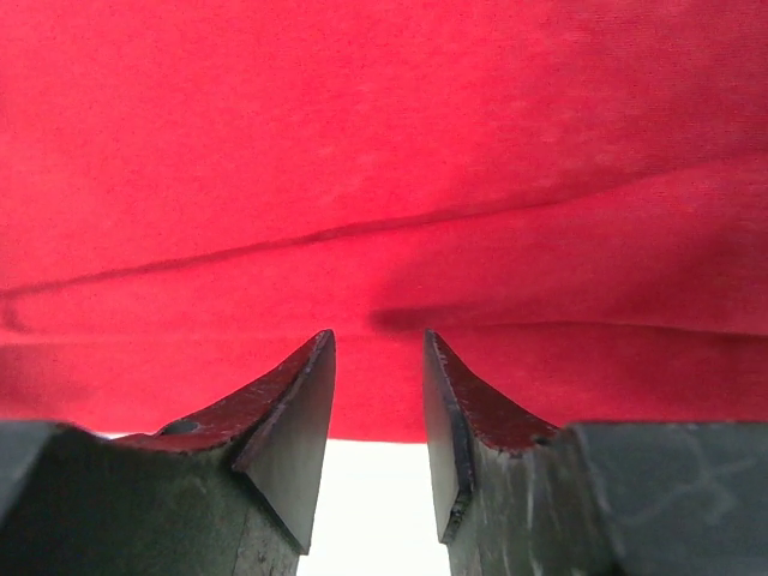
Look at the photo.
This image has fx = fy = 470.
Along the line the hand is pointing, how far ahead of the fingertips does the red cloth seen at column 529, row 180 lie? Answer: 1.5 inches
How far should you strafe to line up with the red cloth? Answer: 1.9 inches to the right
